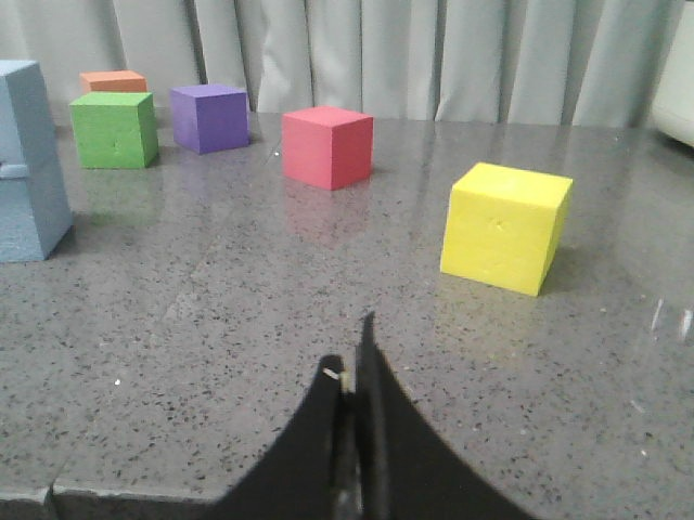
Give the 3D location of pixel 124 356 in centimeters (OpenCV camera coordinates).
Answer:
(-10.7, 5.3, 26.3)

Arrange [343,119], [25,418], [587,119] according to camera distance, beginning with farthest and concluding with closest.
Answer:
[587,119], [343,119], [25,418]

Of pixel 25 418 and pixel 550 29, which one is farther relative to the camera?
pixel 550 29

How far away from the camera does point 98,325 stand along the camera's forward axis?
28.5 centimetres

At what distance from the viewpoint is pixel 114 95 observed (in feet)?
1.71

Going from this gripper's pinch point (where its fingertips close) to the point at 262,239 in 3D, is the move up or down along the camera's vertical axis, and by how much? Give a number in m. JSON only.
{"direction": "up", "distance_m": 0.037}

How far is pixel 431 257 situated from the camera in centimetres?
36.9

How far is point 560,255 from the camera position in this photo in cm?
37.7

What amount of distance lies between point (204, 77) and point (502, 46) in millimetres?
408

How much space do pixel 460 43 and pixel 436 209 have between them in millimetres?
352

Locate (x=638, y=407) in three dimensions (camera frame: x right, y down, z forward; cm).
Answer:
(13.1, 7.2, 24.0)

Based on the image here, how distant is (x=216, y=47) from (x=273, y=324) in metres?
0.55

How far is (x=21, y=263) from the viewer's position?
1.122 ft

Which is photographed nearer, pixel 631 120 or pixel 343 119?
pixel 343 119

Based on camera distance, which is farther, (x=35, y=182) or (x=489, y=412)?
(x=35, y=182)

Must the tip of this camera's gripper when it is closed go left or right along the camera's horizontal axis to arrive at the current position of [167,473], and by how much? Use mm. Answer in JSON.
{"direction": "left", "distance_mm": 69}

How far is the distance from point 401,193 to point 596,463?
305mm

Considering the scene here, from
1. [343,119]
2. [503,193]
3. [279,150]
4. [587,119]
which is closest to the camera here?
[503,193]

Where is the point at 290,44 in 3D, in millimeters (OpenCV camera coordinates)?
(-72, -272, 719)

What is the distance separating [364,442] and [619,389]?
0.679 feet

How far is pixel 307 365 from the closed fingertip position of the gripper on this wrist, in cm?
14.7

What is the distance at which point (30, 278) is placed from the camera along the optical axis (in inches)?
12.83

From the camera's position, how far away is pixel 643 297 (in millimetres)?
329

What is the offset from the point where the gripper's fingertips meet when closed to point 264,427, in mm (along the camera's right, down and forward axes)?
(-36, 43, 107)

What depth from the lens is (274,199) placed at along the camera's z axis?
18.02 inches

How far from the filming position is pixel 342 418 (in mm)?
86

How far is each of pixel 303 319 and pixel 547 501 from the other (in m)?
0.15
